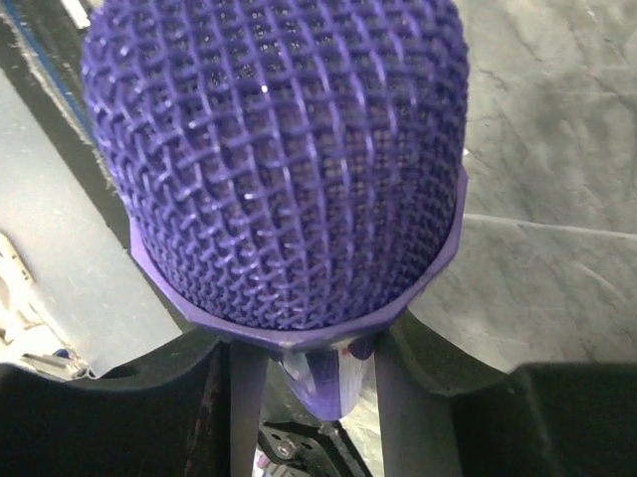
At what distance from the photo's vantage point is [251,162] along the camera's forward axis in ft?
0.191

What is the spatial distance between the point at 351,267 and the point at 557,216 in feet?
0.299

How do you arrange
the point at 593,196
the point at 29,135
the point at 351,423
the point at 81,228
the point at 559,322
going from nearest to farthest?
the point at 593,196 → the point at 559,322 → the point at 351,423 → the point at 29,135 → the point at 81,228

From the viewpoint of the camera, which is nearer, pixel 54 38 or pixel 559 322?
pixel 559 322

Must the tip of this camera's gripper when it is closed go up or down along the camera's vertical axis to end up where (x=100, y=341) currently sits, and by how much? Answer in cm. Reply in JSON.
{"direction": "down", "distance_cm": 10.3}

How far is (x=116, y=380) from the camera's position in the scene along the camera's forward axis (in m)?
0.065

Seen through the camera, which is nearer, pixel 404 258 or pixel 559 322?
pixel 404 258

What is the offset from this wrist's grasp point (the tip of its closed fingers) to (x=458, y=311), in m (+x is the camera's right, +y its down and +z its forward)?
(0.056, 0.012, 0.024)

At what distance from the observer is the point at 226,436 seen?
0.278ft

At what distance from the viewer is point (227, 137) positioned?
57mm

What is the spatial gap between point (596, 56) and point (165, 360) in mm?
120

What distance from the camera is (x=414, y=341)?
89 millimetres

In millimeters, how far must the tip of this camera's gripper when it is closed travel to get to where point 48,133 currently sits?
253

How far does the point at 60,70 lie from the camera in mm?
251

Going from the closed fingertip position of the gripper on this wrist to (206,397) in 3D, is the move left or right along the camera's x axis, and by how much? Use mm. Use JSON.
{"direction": "left", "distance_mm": 20}

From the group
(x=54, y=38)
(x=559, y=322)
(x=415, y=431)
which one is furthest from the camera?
(x=54, y=38)

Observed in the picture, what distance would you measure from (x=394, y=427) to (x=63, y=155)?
1.017 ft

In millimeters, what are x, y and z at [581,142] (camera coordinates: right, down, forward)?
(72, -26, 115)

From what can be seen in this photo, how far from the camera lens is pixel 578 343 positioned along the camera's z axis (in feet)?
0.485

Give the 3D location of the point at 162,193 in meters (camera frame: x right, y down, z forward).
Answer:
(-0.022, -0.006, 0.063)

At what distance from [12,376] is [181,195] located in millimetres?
32

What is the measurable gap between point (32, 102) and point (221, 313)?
290 millimetres

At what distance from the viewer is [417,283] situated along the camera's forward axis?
0.262 ft

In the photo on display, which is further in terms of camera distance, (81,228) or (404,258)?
(81,228)

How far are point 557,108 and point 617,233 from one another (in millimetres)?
41

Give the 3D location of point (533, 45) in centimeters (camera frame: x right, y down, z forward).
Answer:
(5.7, -5.1, 11.0)

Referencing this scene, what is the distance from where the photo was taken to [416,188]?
65 millimetres
